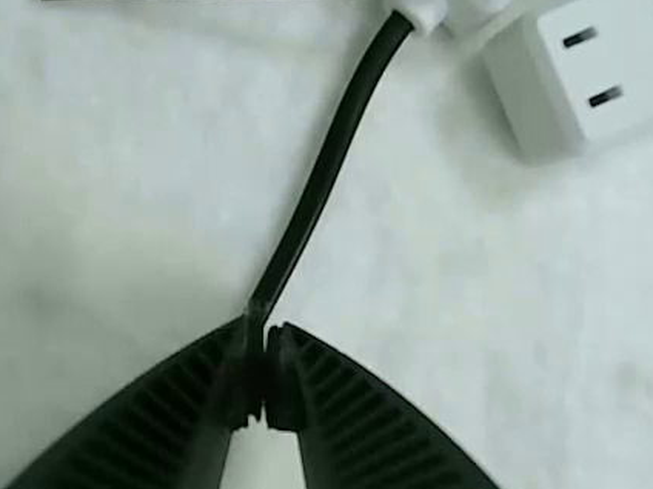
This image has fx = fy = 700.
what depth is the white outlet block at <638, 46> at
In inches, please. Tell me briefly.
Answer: Depth: 5.2 inches.
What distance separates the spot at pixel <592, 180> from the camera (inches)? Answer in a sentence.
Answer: I'd estimate 5.9 inches.
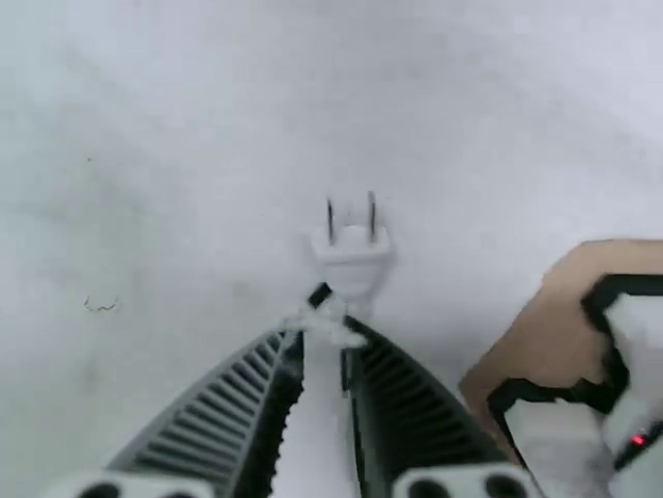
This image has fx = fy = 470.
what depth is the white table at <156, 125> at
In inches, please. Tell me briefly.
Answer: Depth: 5.4 inches.
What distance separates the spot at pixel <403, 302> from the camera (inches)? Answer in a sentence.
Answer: I'd estimate 6.6 inches.
